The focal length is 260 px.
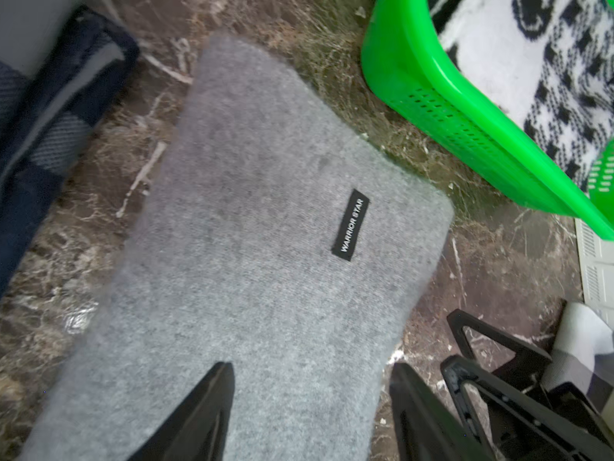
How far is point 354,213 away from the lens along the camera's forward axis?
197 millimetres

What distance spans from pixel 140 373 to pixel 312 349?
0.108m

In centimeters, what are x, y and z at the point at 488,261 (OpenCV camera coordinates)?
(23.5, 3.7, 32.8)

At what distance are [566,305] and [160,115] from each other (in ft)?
1.965

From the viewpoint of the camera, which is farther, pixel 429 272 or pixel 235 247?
pixel 429 272

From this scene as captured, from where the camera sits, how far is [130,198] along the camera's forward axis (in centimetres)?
17.5

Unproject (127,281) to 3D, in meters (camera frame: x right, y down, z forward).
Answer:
(-0.100, 0.026, 0.147)

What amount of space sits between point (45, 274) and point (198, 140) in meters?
0.122

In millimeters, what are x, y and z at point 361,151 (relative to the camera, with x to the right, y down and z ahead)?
(42, -57, 197)

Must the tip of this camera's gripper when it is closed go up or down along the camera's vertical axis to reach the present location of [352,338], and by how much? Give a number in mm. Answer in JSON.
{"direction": "down", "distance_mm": 27}

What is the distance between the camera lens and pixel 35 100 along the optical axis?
0.132 metres

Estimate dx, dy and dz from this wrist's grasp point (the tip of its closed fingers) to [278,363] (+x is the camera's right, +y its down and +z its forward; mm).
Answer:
(-22, 37, 86)

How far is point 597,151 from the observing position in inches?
10.79

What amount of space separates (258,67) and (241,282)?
12.5cm

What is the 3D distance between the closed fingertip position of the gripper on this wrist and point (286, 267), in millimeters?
87

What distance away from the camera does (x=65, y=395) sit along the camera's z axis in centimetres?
14.1

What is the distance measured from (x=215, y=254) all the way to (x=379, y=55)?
18.1 centimetres

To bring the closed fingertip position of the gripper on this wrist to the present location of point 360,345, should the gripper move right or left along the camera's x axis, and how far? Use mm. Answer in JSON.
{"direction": "right", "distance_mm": 40}

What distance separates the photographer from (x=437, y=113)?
21.1 centimetres

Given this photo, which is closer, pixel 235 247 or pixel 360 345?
pixel 235 247

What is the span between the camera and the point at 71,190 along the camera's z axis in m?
0.163

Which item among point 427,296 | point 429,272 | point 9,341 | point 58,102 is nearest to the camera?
point 58,102

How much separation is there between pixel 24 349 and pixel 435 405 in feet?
0.743

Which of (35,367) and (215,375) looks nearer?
(215,375)

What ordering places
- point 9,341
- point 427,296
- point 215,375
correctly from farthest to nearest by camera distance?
1. point 427,296
2. point 9,341
3. point 215,375

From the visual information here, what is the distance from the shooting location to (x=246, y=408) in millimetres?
175

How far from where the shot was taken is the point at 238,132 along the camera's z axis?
6.29 inches
